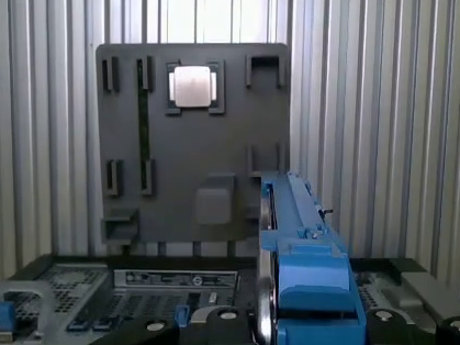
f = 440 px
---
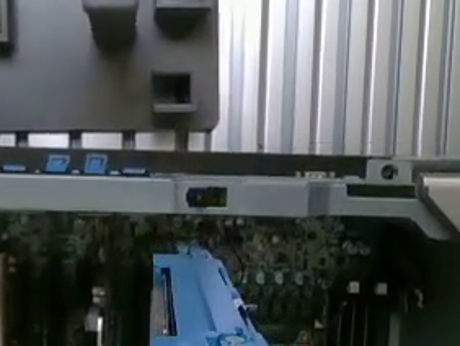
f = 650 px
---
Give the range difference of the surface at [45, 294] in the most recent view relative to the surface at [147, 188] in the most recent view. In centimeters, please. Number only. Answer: 13.6
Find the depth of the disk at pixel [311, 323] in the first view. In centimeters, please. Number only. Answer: 10.7
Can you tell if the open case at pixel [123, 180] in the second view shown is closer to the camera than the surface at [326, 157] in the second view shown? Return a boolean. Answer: True
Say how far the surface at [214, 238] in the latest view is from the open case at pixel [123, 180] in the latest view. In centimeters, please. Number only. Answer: 16.6
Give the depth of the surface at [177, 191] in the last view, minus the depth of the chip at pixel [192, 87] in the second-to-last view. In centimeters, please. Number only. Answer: -13.8
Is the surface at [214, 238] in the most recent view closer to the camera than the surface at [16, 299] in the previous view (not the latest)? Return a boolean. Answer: False
